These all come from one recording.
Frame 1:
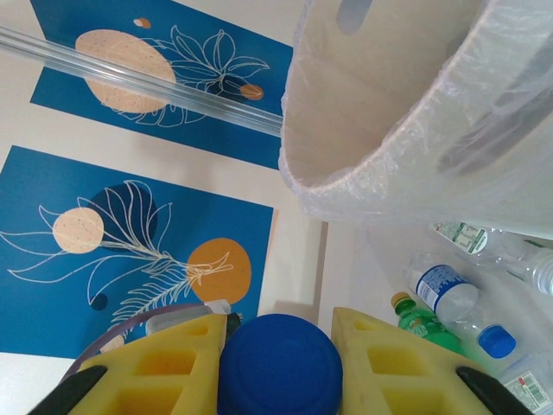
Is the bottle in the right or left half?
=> right
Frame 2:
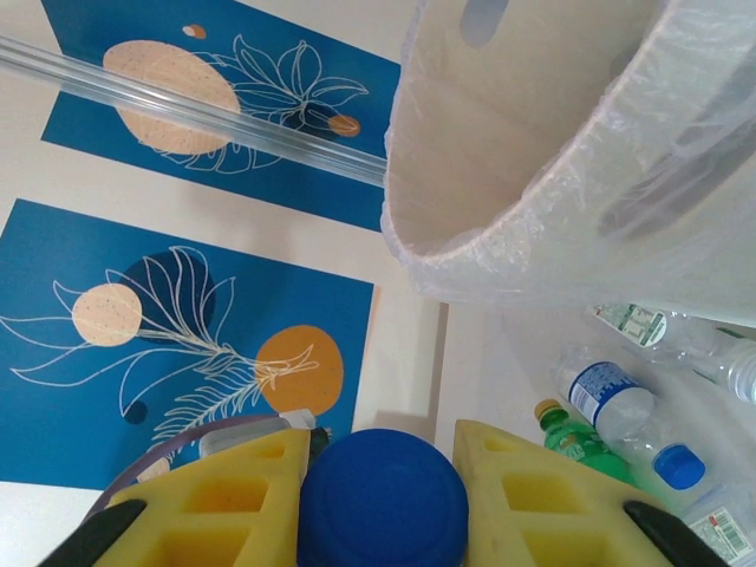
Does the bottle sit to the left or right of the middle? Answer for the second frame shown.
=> right
